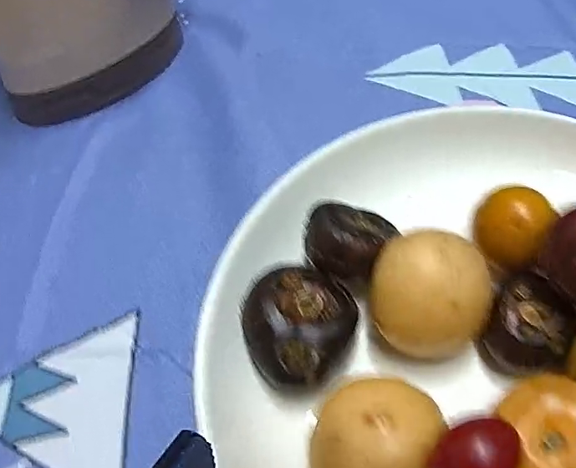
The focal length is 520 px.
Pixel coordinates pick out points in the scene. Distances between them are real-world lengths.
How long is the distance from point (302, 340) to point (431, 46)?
0.893ft

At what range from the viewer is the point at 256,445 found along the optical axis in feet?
0.546

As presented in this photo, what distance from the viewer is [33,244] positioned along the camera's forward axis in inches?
10.95

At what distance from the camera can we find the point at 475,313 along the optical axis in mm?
168

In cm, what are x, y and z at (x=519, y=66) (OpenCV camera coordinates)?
(16.0, -12.6, 33.2)

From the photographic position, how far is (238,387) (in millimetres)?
176

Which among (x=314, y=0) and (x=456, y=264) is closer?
(x=456, y=264)

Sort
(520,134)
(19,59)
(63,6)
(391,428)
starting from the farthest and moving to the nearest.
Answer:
(19,59) → (63,6) → (520,134) → (391,428)

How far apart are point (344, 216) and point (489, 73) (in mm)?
203

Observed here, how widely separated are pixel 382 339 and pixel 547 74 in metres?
0.248

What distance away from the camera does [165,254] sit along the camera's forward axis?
256 millimetres

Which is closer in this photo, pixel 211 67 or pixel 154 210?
pixel 154 210

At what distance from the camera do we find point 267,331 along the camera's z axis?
0.179m

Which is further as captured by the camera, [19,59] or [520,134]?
[19,59]

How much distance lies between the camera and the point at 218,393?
0.168m

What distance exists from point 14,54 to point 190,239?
8.54 inches

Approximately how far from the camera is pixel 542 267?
0.170 m

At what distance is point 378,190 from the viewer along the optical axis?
0.236 meters

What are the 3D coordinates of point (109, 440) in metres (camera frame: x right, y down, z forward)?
(-0.079, 0.082, 0.196)

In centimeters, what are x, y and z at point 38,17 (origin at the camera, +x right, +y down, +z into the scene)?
(-17.9, -14.7, 30.2)

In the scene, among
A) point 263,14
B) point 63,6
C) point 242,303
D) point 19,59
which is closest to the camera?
point 242,303

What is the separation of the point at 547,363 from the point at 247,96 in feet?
0.828

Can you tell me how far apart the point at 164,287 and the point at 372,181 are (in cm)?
11.0
